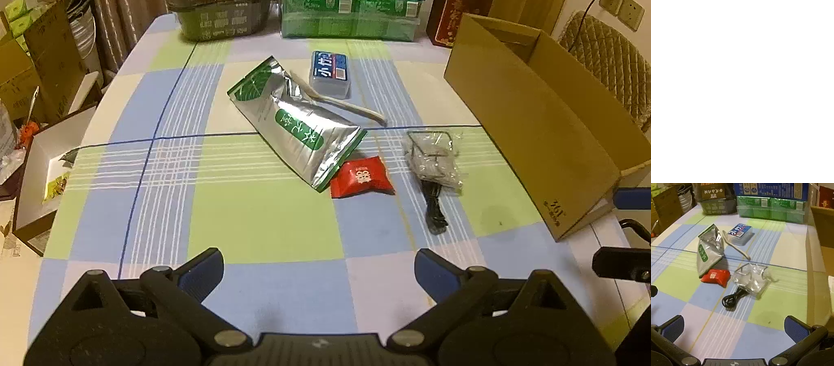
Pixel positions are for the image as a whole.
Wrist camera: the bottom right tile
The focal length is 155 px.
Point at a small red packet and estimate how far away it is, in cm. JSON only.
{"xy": [716, 276], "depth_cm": 35.9}
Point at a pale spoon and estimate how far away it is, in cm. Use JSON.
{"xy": [736, 247], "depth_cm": 44.3}
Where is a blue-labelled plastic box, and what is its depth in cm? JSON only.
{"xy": [740, 234], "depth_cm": 44.9}
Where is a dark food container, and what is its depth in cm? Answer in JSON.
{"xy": [714, 198], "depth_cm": 56.8}
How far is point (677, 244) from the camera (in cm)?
52.7
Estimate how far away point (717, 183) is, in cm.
52.3
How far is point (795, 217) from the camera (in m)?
0.496
